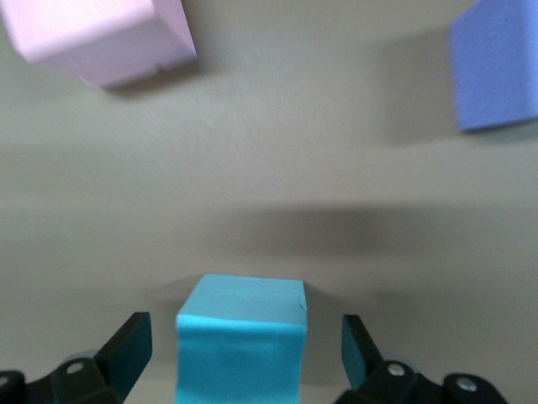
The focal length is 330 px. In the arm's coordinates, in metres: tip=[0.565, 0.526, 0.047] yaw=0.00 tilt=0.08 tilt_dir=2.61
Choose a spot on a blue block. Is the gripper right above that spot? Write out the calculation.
Blue block: pixel (493, 37)
Spot straight below the gripper: (249, 321)
Gap right in the picture ≈ 0.117 m
Gap up in the picture ≈ 0.136 m
Picture right, in the arm's axes = (cos(yaw), sin(yaw)) = (cos(0.00), sin(0.00)) = (1.000, 0.000)
Picture up, in the arm's axes = (-sin(yaw), cos(yaw)) = (0.000, 1.000)
Move = gap right × picture right + gap up × picture up = 0.117 × (1.000, 0.000) + 0.136 × (0.000, 1.000) = (0.117, 0.136) m
New position = tip + move = (0.565, 0.526) + (0.117, 0.136) = (0.682, 0.662) m
Distance to move = √(0.117² + 0.136²) = 0.179 m
Lined up (within 0.02 m)? 0.179 ≥ 0.02, so no
